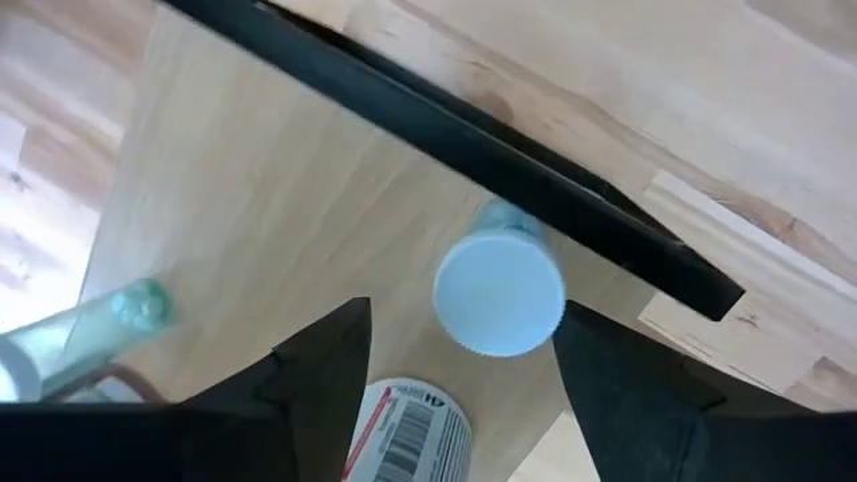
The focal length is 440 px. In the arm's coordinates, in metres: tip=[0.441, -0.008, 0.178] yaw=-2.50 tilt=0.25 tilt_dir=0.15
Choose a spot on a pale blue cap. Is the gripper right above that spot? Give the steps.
Pale blue cap: at (498, 292)
Spot straight below the gripper: (511, 210)
Offset right in the image ≈ 0.008 m, ignoring height (the point only appears left of the landing spot because of the viewpoint)
Offset up in the image ≈ 0.014 m, ignoring height (the point only appears below the landing spot because of the viewpoint)
Image right, in the arm's axes = (cos(yaw), sin(yaw)) = (cos(-2.50), sin(-2.50)) = (-0.801, -0.598)
Image up, in the arm's axes = (-sin(yaw), cos(yaw)) = (0.598, -0.801)
Move = offset right * image right + offset up * image up = 0.008 * (-0.801, -0.598) + 0.014 * (0.598, -0.801) = (0.002, -0.016) m
Goal = tip + move = (0.441, -0.008) + (0.002, -0.016) = (0.443, -0.024) m
Distance to move = sqrt(0.002^2 + (-0.016)^2) = 0.016 m
Lined up (within 0.02 m)? 0.016 < 0.02, so yes
